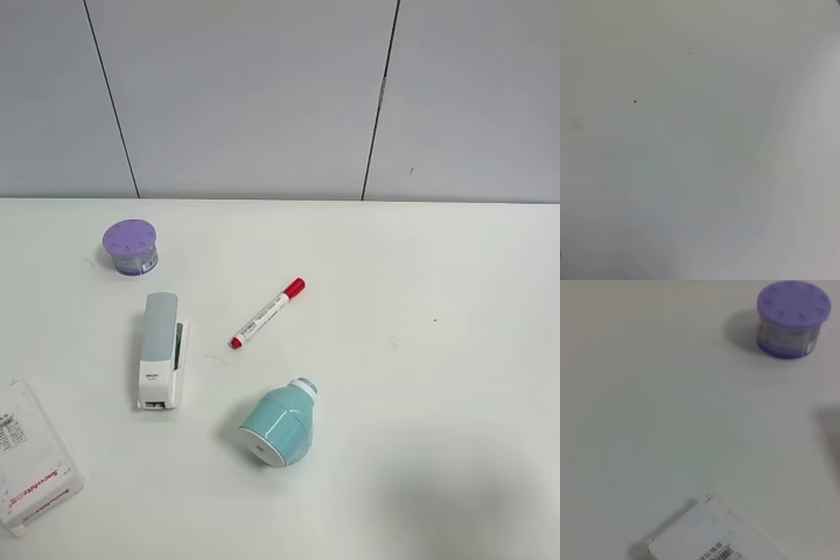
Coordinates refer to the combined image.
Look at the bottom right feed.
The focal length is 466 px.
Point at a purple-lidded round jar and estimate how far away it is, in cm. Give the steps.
Pixel: (794, 318)
Edges: (760, 319), (826, 320)
Span in pixels = √((826 − 760)² + (320 − 319)²) = 66 px
Physical span ≈ 6.4 cm
Distance from the camera = focal length × physical span ÷ span in pixels = 466 × 6.4 ÷ 66 = 45.2 cm
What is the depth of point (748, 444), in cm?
43.8
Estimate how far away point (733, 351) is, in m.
0.531
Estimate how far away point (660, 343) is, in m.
0.541
